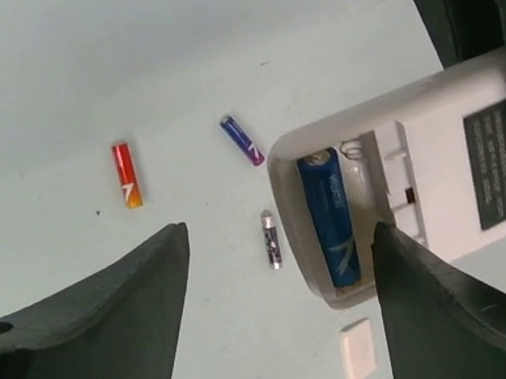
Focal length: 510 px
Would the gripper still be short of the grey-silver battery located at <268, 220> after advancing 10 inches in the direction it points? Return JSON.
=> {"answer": false}
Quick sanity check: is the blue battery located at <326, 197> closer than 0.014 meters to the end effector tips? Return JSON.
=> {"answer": false}
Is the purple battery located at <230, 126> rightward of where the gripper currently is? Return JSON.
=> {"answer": false}
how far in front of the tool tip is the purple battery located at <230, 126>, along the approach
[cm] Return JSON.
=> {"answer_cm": 18.4}
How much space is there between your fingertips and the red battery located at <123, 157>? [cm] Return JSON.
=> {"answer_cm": 21.3}
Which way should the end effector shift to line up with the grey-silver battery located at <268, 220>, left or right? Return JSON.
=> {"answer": "left"}
